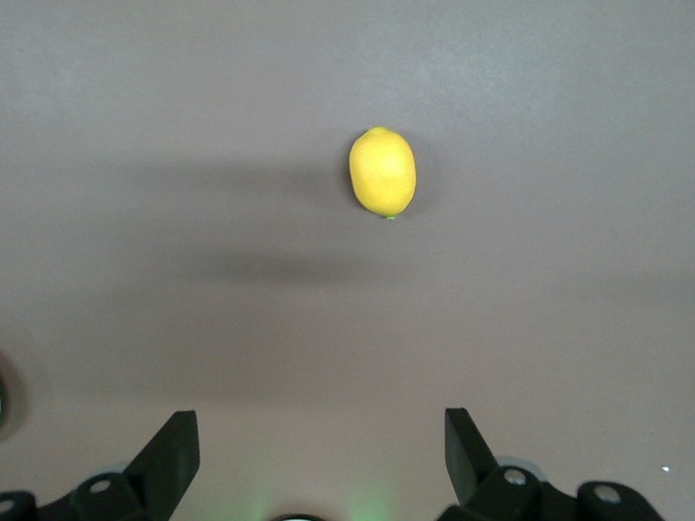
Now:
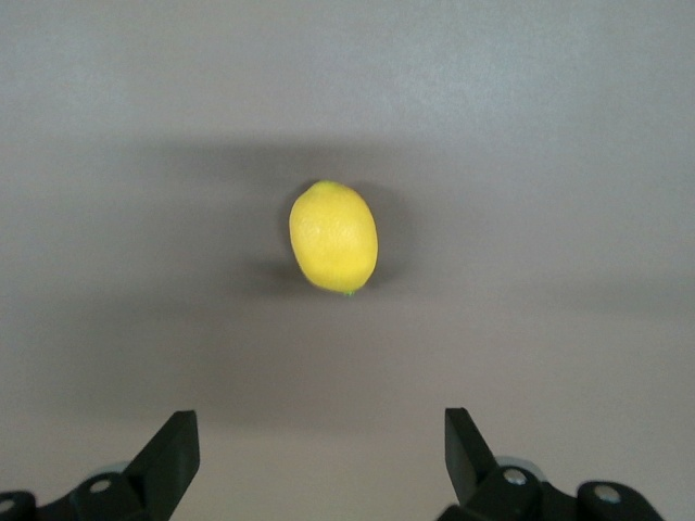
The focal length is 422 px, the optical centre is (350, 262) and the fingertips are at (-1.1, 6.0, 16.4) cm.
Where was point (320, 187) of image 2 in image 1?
[376, 130]
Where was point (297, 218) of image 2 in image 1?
[358, 153]
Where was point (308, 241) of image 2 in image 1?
[367, 169]
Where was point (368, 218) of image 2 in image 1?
[411, 156]
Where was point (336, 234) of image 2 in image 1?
[388, 165]
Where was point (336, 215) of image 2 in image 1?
[388, 150]
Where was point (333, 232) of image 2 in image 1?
[386, 163]
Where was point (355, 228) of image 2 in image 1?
[403, 162]
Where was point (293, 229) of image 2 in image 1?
[354, 162]
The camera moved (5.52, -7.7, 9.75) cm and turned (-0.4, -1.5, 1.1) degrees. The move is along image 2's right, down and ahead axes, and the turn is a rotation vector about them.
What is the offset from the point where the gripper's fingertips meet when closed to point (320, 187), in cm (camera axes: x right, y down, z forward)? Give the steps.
Same point in image 1: (376, 130)
Lens distortion: small
With the camera's turn undone = (376, 130) rotated by (0.4, 1.5, -1.1) degrees = (385, 126)
Disparity in x = 385 - 320 = 65 px
Pixels from centre = 385 - 350 = 35 px
Depth = (focal length * move right - pixels from centre * move ahead) / disparity = (422 * 5.52 - 35 * 9.75) / 65 = (2329.44 - 341.25) / 65 = 1988.19 / 65 = 30.6 cm
Right of the camera = (x - centre x) * depth / focal length = (320 - 350) * 30.6 / 422 = -2.2 cm
Down from the camera = (y - centre y) * depth / focal length = (187 - 262) * 30.6 / 422 = -5.4 cm
Offset = (right, down, depth) - fingertips = (-2.2, -5.4, 30.6) - (-1.1, 6.0, 16.4) = (-1.1, -11.4, 14.2) cm
Between the fingers? no
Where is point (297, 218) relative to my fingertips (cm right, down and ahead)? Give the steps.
Same point in image 1: (358, 153)
Lens distortion: small
With the camera's turn undone = (358, 153) rotated by (0.4, 1.5, -1.1) degrees = (367, 150)
Disparity in x = 367 - 297 = 70 px
Pixels from centre = 367 - 350 = 17 px
Depth = (focal length * move right - pixels from centre * move ahead) / disparity = (422 * 5.52 - 17 * 9.75) / 70 = (2329.44 - 165.75) / 70 = 2163.69 / 70 = 30.9 cm
Right of the camera = (x - centre x) * depth / focal length = (297 - 350) * 30.9 / 422 = -3.9 cm
Down from the camera = (y - centre y) * depth / focal length = (218 - 262) * 30.9 / 422 = -3.2 cm
Offset = (right, down, depth) - fingertips = (-3.9, -3.2, 30.9) - (-1.1, 6.0, 16.4) = (-2.8, -9.2, 14.5) cm
Between the fingers? no
